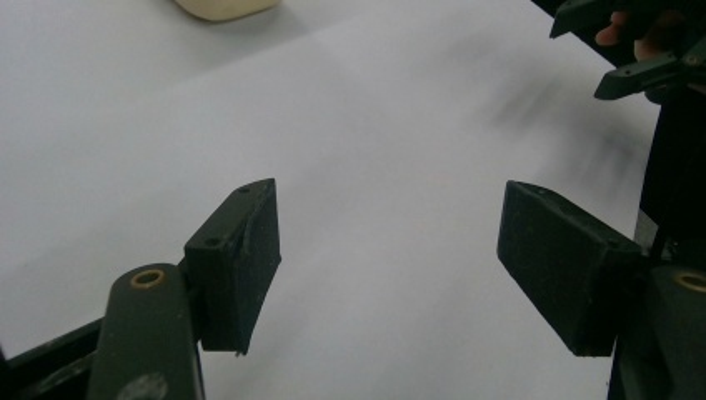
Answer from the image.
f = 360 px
**Question:** What depth does the camera see the spot at (330,240) at?
[A] 17.9 inches
[B] 28.1 inches
[C] 7.2 inches
[D] 11.4 inches
**Answer:** [C]

**Question:** Could you estimate how far the spot at (565,145) is from the camera?
[A] 74.0 inches
[B] 40.5 inches
[C] 22.2 inches
[D] 12.2 inches
**Answer:** [D]

**Question:** Give me the depth of the spot at (305,234).
[A] 14.1 inches
[B] 55.0 inches
[C] 27.8 inches
[D] 7.1 inches
**Answer:** [D]

**Question:** What is the range offset of the spot at (242,362) behind the spot at (139,275)?
[A] 4.7 inches
[B] 2.8 inches
**Answer:** [B]

**Question:** the depth at the spot at (533,320)?
[A] 16.0 inches
[B] 11.4 inches
[C] 8.1 inches
[D] 5.7 inches
**Answer:** [C]

**Question:** What's the depth of the spot at (252,244) in this frame?
[A] 6.8 inches
[B] 3.3 inches
**Answer:** [B]

